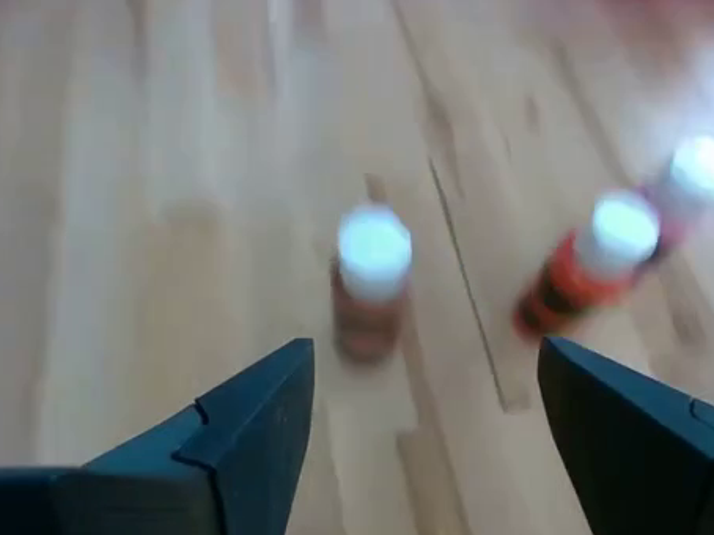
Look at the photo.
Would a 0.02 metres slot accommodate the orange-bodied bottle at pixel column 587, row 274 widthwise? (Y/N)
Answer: N.
